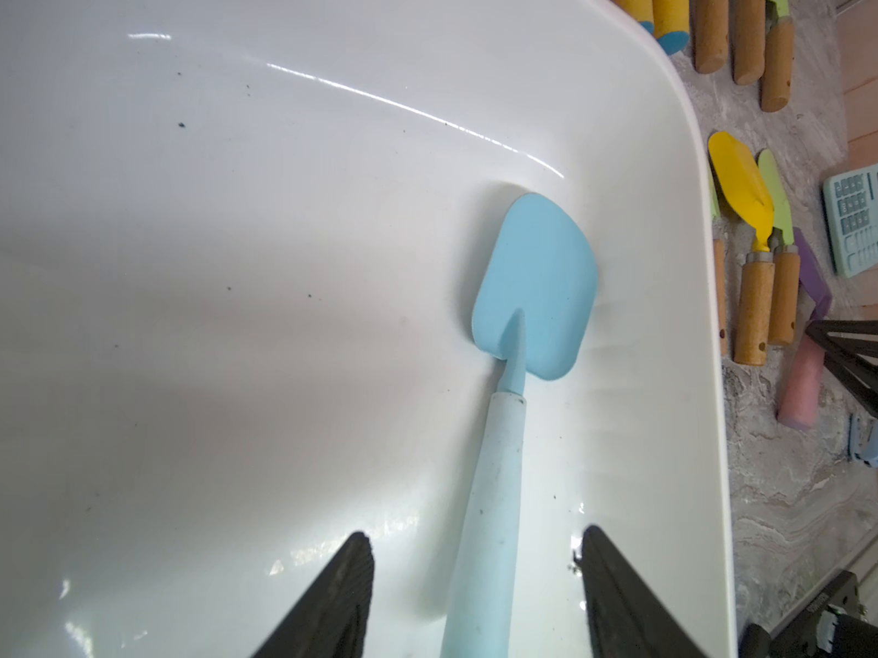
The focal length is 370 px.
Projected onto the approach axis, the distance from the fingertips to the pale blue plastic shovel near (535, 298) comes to 11.0 centimetres.
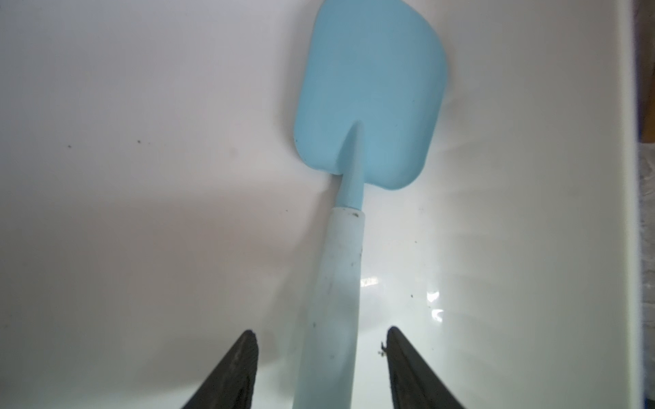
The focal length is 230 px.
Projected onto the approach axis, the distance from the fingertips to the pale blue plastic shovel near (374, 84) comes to 6.0 centimetres.
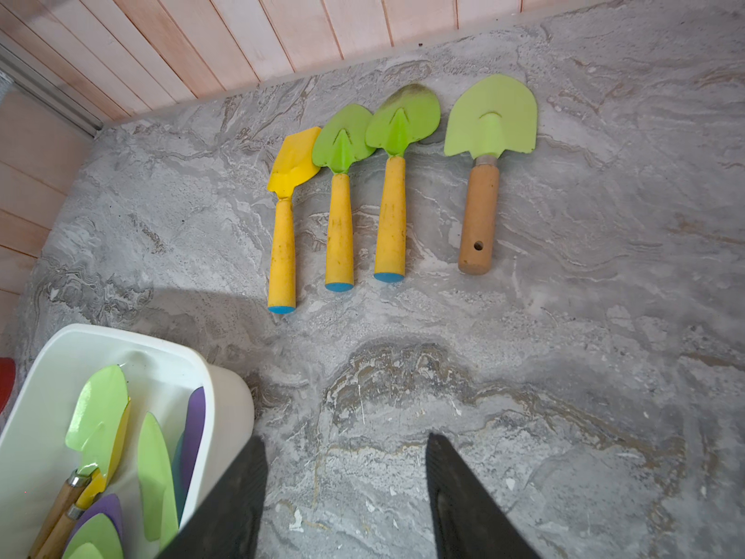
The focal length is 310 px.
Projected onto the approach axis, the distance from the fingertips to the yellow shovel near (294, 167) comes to 26.5 centimetres.
